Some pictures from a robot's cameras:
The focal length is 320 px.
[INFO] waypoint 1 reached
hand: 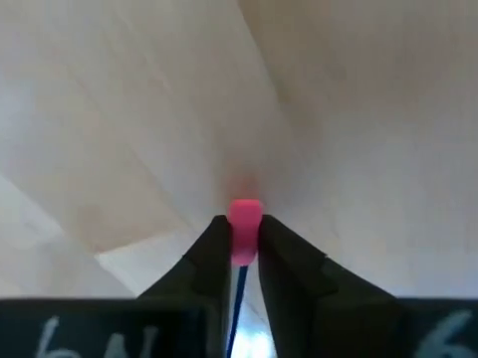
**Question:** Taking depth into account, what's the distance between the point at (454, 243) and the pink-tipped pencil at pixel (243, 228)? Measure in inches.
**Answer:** 3.1 inches

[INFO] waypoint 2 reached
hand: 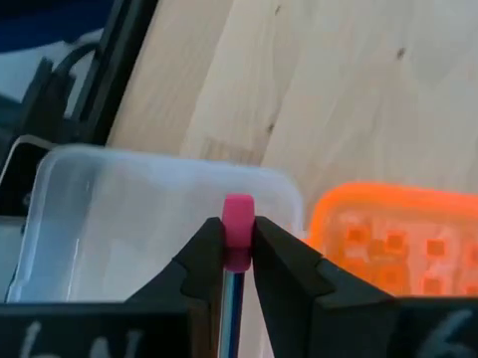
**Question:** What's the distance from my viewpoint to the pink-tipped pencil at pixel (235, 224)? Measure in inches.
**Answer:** 3.8 inches

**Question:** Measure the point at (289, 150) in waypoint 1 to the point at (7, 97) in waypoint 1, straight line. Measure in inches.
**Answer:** 3.3 inches

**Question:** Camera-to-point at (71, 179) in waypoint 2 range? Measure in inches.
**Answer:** 6.9 inches

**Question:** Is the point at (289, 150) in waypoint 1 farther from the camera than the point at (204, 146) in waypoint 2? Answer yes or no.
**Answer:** no

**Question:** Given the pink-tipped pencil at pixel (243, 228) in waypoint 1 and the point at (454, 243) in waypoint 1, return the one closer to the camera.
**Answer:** the pink-tipped pencil at pixel (243, 228) in waypoint 1

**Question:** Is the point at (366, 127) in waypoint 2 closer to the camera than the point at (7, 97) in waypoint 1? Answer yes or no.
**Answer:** no

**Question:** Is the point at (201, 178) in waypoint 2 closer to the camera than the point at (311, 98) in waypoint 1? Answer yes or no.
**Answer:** no

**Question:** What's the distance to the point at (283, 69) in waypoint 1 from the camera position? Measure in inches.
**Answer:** 3.3 inches

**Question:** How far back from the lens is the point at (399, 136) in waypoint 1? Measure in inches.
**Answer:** 3.8 inches

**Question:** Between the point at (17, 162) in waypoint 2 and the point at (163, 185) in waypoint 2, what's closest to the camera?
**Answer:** the point at (17, 162) in waypoint 2

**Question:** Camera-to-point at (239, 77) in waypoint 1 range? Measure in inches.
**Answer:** 3.3 inches

